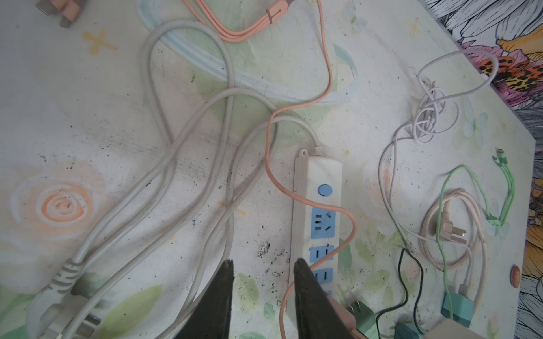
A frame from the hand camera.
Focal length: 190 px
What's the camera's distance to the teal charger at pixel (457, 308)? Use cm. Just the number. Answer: 33.5
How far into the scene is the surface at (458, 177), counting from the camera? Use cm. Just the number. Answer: 38.4
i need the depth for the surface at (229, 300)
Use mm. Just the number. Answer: 82
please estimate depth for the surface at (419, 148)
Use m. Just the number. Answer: 0.338
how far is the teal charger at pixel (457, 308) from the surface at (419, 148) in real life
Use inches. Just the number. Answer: 10.6
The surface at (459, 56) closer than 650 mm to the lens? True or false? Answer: True
